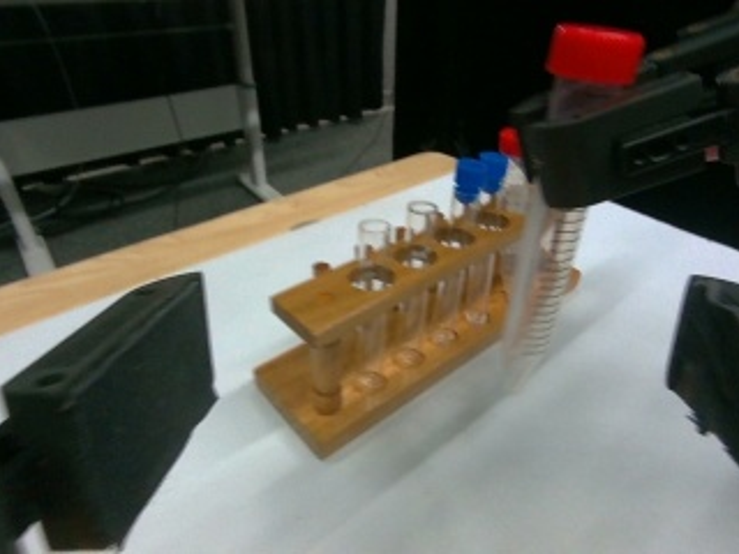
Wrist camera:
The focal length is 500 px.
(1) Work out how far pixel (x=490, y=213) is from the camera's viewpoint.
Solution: Estimated at 29.8 cm.
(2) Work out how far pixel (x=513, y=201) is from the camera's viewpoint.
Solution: Estimated at 29.6 cm.
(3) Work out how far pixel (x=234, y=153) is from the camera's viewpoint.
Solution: Estimated at 227.2 cm.
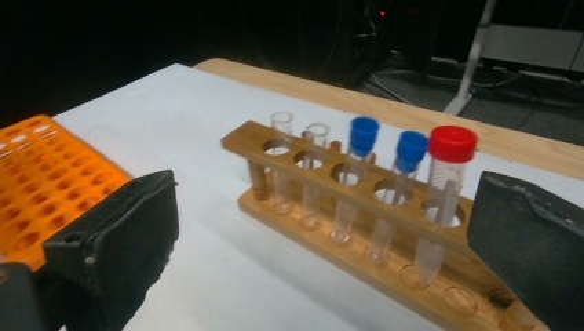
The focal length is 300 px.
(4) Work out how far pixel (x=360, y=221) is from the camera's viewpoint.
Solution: Estimated at 25.3 cm.
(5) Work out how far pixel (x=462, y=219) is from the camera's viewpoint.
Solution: Estimated at 16.5 cm.
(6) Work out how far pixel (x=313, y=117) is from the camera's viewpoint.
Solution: Estimated at 41.4 cm.
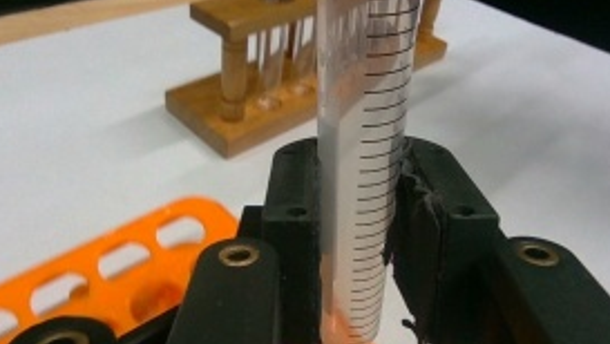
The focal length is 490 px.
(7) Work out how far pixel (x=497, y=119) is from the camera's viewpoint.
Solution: Estimated at 36.1 cm.
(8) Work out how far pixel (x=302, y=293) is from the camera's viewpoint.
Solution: Estimated at 8.0 cm.
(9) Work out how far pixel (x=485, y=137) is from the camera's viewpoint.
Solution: Estimated at 34.1 cm.
